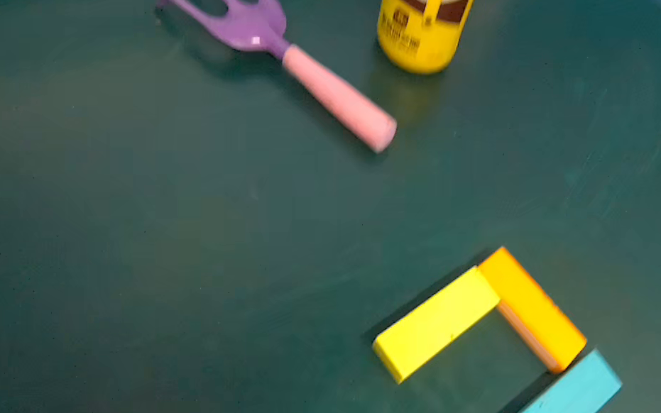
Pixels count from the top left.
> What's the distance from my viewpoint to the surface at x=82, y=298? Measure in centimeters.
29 cm
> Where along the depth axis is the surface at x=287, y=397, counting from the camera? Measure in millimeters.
273 mm
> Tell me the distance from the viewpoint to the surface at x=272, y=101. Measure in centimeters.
37 cm
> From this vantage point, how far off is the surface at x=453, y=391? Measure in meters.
0.28 m
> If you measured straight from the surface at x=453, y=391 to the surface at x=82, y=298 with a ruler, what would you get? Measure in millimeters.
219 mm
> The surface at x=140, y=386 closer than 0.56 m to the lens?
yes
